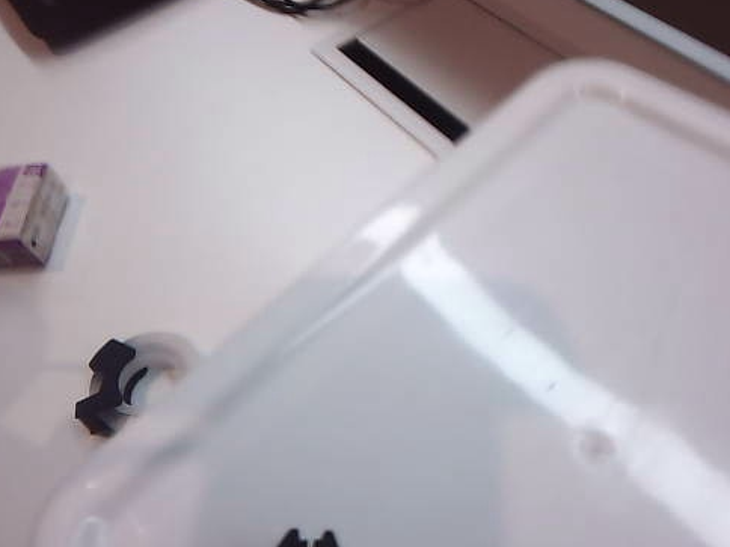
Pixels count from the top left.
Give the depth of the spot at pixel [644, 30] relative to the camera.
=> roughly 42.3 cm
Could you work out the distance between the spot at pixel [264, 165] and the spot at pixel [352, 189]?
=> roughly 5.7 cm
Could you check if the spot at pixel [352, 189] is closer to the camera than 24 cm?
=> no
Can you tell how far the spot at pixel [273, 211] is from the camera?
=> roughly 37.5 cm
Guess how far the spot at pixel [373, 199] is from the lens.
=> roughly 37.2 cm
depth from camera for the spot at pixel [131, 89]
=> roughly 45.5 cm
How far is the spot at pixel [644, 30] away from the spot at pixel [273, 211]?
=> roughly 25.3 cm
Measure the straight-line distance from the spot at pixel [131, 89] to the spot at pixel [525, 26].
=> roughly 25.7 cm
